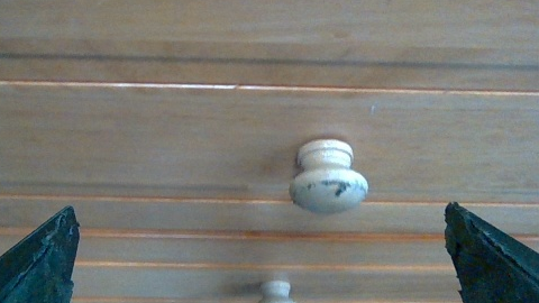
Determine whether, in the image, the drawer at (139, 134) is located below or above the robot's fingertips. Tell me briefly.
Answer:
The drawer at (139, 134) appears above the robot's fingertips in the image.
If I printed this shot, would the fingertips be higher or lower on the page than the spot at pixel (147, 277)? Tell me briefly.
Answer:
The fingertips are higher in the shot.
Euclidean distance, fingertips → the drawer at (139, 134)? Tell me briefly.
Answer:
Looks like 0.06 m.
